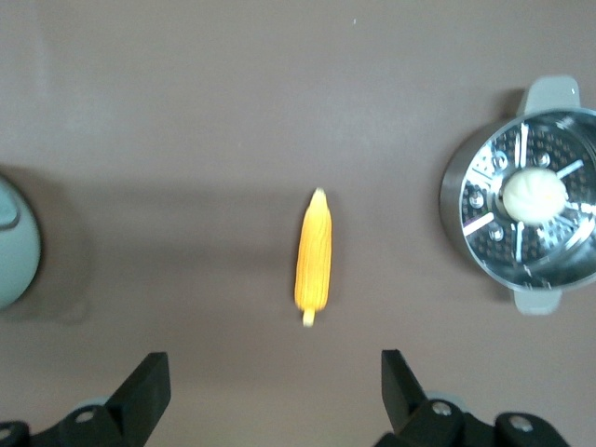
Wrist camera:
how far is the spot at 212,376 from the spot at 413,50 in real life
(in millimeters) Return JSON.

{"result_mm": 602}

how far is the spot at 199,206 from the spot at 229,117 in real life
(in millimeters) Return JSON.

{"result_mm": 142}

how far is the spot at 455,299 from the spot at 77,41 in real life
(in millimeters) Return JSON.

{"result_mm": 690}

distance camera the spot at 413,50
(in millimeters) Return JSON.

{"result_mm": 501}

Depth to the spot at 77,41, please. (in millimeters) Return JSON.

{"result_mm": 520}

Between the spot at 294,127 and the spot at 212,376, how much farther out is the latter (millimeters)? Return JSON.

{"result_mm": 86}

